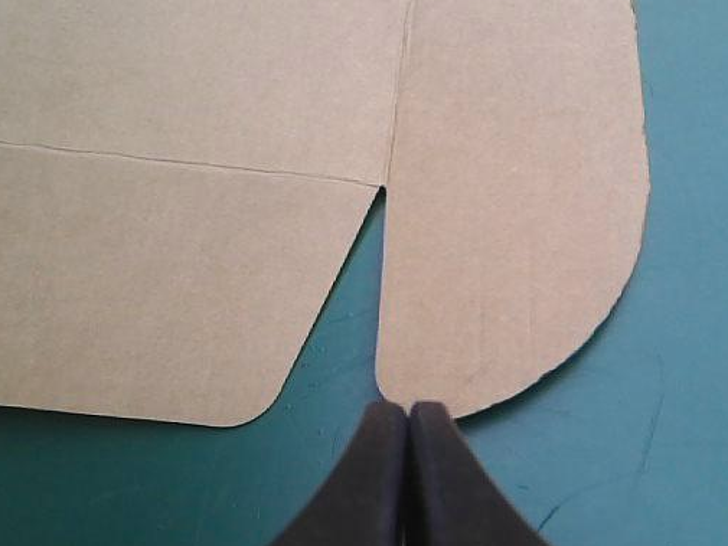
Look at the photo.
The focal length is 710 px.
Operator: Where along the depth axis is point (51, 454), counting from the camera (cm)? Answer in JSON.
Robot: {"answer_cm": 23.7}
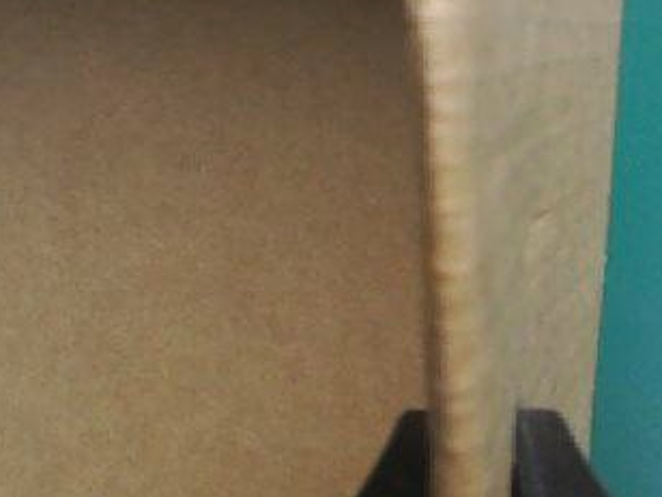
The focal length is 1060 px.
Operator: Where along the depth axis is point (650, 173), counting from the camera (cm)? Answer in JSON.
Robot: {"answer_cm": 45.8}
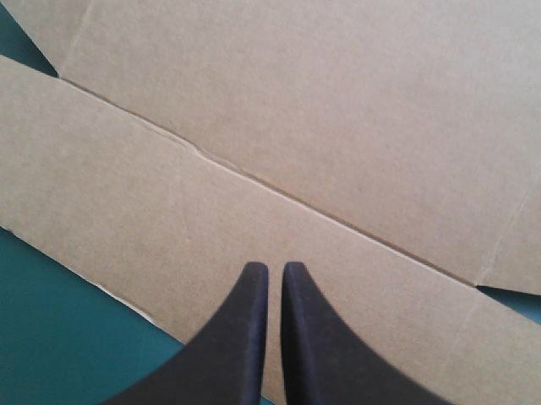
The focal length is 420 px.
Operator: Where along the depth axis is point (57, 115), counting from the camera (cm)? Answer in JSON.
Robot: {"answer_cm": 26.2}
